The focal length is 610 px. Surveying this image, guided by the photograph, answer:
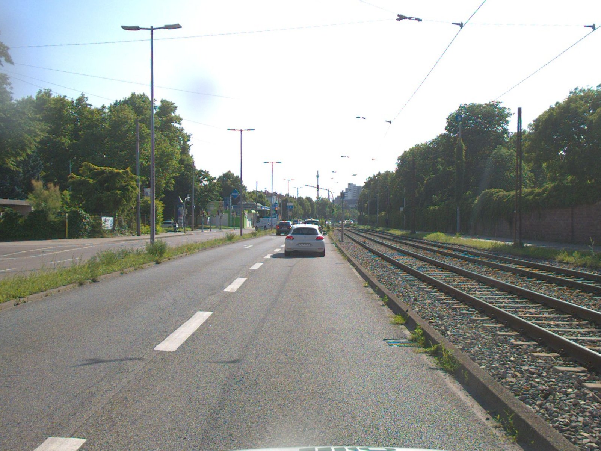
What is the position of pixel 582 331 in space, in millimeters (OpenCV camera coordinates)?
(3902, 1398, 8296)

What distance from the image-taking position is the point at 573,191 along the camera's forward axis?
3380cm

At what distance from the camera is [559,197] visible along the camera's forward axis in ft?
116

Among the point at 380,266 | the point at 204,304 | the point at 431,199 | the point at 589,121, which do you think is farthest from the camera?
the point at 431,199

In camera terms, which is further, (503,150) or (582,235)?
(503,150)

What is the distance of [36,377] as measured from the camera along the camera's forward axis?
603cm

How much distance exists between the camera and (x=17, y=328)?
27.9ft

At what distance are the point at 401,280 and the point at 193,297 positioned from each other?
18.8 ft

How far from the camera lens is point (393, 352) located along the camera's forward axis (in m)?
7.25

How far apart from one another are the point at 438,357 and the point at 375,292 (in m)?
6.38

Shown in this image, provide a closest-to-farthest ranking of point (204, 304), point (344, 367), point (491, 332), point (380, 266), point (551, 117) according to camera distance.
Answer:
point (344, 367), point (491, 332), point (204, 304), point (380, 266), point (551, 117)

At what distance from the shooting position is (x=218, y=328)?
8.71 m

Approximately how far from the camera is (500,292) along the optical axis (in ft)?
41.9

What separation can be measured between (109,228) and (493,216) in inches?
1288

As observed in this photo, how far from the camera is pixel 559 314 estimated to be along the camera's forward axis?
993cm

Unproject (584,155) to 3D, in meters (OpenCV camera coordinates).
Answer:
(14.69, -3.45, 31.00)

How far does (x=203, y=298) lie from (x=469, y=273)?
8208 millimetres

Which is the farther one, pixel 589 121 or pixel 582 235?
pixel 582 235

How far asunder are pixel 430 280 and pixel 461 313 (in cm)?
507

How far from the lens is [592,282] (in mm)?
14974

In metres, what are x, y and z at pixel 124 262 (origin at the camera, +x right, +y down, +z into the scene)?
(-5.57, 1.11, 19.36)

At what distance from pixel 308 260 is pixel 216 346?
16.5 metres

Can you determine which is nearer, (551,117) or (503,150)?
(551,117)
